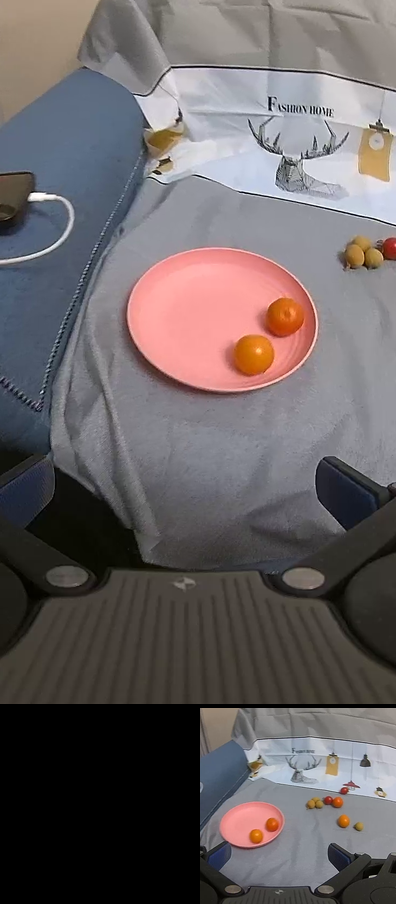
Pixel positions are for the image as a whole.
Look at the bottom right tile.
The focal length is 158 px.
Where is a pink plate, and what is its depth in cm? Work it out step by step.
Position in the image: (241, 821)
Endpoints: (219, 833), (284, 817)
Apparent size = √((284 − 219)² + (833 − 817)²) = 67 px
True size ≈ 19.9 cm
Distance = focal length × true size ÷ apparent size = 158 × 19.9 ÷ 67 = 46.9 cm
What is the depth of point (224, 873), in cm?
35.8
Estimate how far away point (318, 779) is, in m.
0.69
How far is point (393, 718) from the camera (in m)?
0.54
